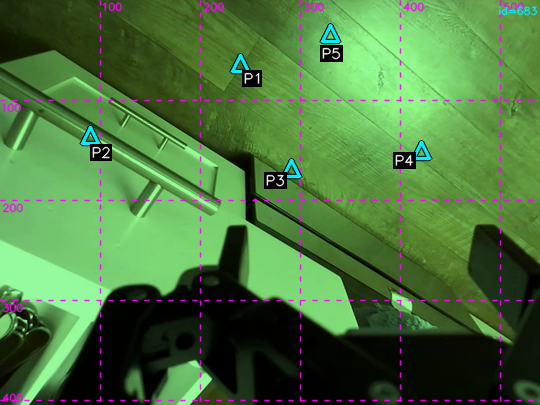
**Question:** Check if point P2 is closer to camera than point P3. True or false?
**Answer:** True

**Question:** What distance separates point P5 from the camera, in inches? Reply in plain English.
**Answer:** Looking through the camera, point P5 is about 38.0 inches away.

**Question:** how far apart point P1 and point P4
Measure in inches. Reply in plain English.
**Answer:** The real-world distance between point P1 and point P4 is approximately 20.8 inches.

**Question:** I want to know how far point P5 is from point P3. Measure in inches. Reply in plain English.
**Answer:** The distance from point P5 to point P3 is 13.7 inches.

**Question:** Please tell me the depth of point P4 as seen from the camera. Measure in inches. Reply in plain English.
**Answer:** Point P4 sits 43.5 inches from the camera.

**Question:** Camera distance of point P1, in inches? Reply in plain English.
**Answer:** The depth of point P1 is 38.7 inches.

